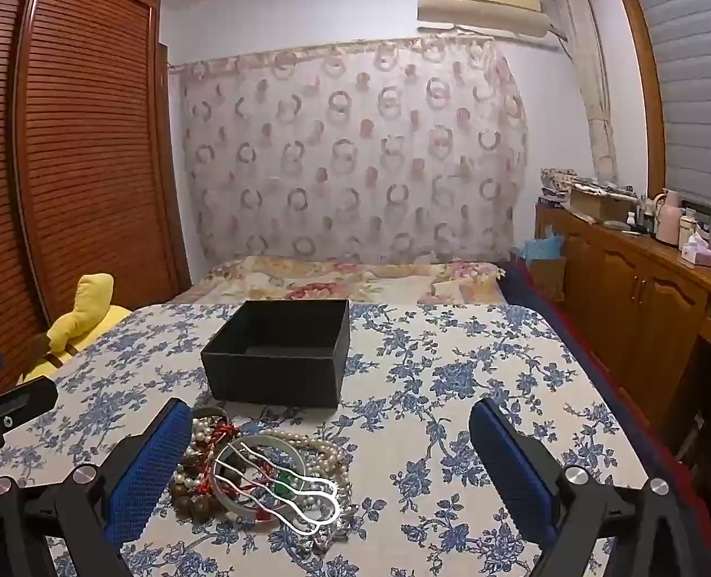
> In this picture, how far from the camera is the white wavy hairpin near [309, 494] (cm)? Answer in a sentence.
The estimated depth of the white wavy hairpin near [309, 494] from the camera is 20.6 cm.
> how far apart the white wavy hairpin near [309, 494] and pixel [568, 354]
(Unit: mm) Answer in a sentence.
The direct distance between the white wavy hairpin near [309, 494] and pixel [568, 354] works out to 336 mm.
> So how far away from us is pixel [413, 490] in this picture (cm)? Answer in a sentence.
In this image, the depth of pixel [413, 490] is roughly 21.2 cm.
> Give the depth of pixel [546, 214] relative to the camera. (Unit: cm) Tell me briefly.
Pixel [546, 214] appears at a camera distance of 195.7 cm.
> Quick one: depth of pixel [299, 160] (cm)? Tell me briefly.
In camera coordinates, pixel [299, 160] has a depth of 211.8 cm.
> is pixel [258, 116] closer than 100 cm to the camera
No
